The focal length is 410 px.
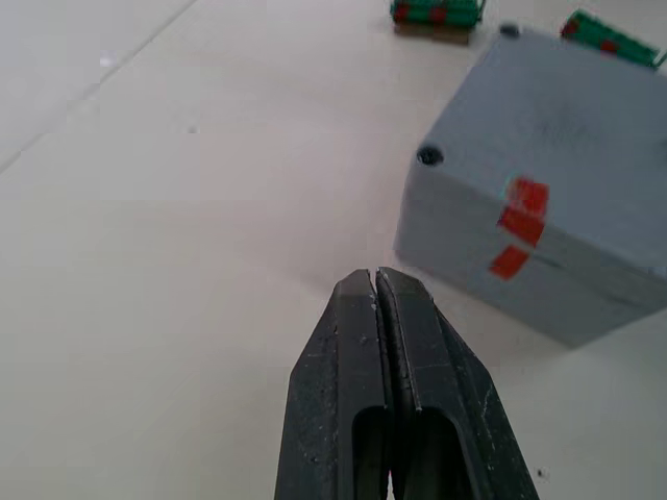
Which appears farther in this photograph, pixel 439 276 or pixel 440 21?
pixel 440 21

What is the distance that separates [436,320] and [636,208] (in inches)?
3.25

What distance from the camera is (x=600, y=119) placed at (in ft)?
0.428

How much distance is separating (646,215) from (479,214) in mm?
44

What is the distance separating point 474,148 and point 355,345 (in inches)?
3.28

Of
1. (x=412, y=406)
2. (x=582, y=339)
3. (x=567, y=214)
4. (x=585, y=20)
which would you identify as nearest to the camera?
(x=412, y=406)

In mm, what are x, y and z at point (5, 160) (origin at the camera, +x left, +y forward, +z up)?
(177, 218, 47)

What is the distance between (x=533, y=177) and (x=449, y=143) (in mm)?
26

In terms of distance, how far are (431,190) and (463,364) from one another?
71mm

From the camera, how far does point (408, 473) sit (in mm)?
62

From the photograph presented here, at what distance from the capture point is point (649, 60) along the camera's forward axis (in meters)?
0.180

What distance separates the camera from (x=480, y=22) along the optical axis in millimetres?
247

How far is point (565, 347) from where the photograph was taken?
15.6 cm

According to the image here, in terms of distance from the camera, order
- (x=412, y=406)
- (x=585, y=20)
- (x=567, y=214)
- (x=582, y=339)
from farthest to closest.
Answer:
1. (x=585, y=20)
2. (x=582, y=339)
3. (x=567, y=214)
4. (x=412, y=406)

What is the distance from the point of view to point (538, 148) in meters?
0.124

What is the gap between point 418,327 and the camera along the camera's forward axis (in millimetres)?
69

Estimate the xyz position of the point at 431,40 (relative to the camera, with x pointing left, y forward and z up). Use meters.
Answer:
(-0.059, 0.245, 0.126)

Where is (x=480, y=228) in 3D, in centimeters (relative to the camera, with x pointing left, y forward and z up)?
(-4.6, 12.8, 0.6)

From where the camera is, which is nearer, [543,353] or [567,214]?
[567,214]

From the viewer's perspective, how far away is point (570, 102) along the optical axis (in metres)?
0.134

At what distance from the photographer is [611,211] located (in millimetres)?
113

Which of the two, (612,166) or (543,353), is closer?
(612,166)
